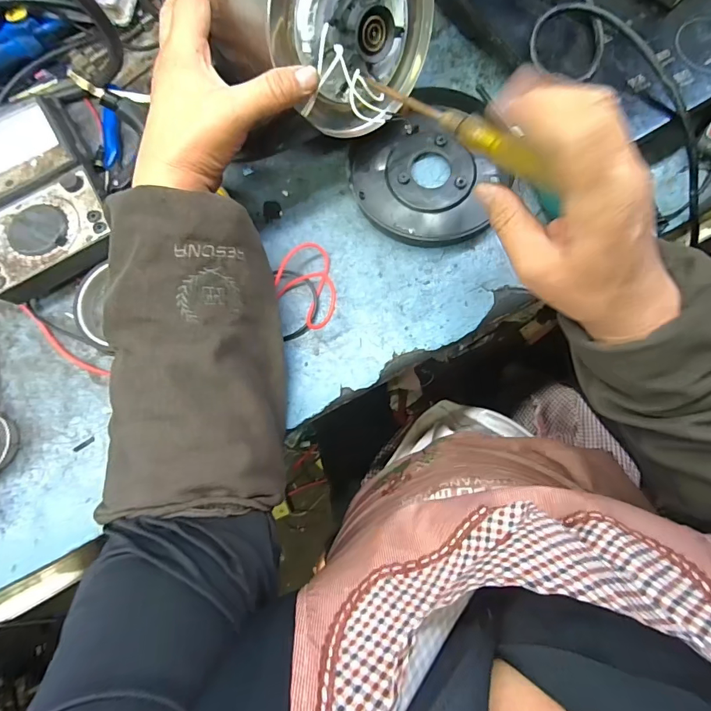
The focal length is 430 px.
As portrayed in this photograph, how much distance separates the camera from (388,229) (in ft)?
1.262

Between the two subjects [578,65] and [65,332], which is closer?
[578,65]

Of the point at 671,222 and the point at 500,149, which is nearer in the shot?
the point at 500,149

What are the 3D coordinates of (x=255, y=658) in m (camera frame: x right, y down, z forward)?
(-0.048, 0.150, 0.240)

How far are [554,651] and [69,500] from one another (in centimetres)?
36.7

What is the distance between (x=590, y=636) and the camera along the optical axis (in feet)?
0.663

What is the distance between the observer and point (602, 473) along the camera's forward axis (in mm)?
413

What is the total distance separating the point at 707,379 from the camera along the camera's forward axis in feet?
0.823

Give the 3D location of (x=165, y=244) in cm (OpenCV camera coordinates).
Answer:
(-12.2, -7.5, 27.9)

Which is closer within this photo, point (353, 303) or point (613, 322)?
point (613, 322)

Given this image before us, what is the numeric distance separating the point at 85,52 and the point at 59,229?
0.721ft

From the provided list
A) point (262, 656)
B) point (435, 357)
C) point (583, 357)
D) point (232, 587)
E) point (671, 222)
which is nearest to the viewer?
point (262, 656)

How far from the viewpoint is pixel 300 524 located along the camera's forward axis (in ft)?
3.812

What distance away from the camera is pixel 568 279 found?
237 millimetres

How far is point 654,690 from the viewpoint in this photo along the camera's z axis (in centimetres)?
17.4

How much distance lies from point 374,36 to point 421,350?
248 mm

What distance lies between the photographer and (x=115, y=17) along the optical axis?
15.94 inches

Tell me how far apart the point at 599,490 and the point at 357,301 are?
0.941 feet

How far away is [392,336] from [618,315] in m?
0.178

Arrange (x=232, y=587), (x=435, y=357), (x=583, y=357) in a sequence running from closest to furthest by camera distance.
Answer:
(x=232, y=587) < (x=583, y=357) < (x=435, y=357)

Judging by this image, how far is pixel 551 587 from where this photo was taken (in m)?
0.185

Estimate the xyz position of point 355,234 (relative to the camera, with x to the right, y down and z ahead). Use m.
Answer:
(0.001, -0.117, 0.389)

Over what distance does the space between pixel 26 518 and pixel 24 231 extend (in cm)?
23.5
